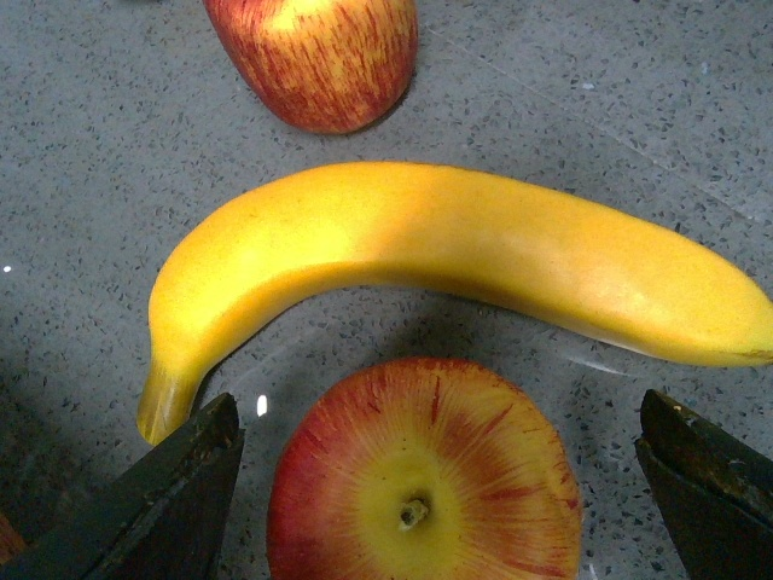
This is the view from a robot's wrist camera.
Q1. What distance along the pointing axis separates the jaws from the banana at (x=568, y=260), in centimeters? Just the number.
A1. 3.7

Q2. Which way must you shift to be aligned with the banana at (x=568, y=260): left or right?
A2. right

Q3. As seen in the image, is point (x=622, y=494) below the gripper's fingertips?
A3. yes

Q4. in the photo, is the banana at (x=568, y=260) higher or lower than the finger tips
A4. higher

